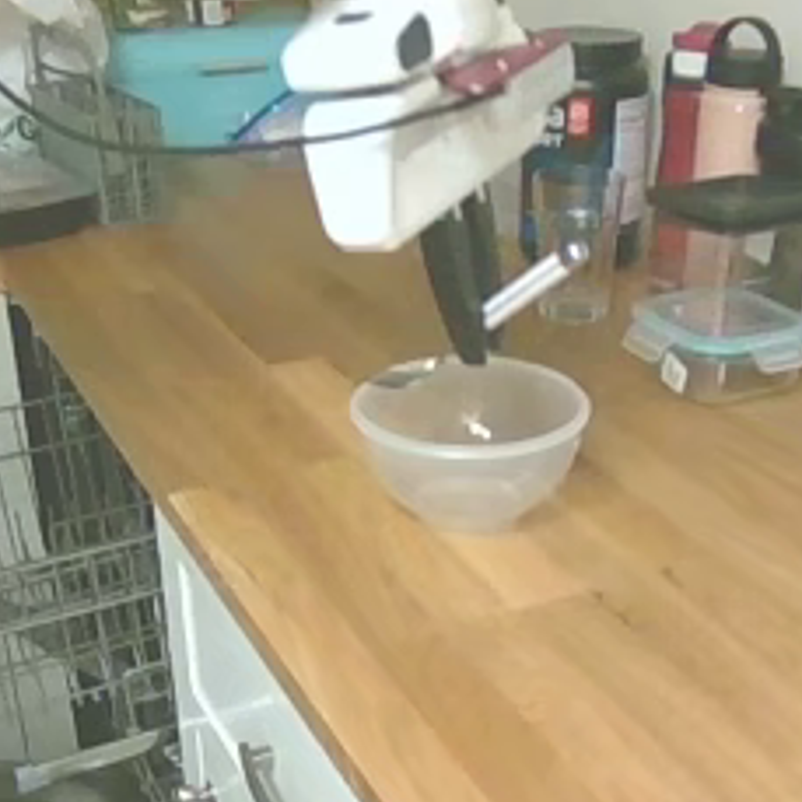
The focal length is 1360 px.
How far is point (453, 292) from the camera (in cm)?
79.6
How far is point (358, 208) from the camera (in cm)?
69.6
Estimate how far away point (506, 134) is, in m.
0.795
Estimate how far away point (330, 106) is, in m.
0.691
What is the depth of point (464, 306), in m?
0.800
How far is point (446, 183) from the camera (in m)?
0.745
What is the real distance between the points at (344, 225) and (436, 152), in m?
0.071
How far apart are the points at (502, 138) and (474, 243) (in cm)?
6.3
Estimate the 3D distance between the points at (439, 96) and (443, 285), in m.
0.111
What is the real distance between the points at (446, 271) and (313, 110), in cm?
13.2
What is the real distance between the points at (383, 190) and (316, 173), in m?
0.038
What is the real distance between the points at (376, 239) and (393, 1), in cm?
11.9
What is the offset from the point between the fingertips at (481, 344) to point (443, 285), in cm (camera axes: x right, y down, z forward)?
-2.4, -3.1, -3.1
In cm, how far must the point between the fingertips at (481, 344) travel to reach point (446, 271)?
5.8
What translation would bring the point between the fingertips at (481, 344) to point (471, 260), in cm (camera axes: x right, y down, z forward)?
-0.7, -4.3, -3.9
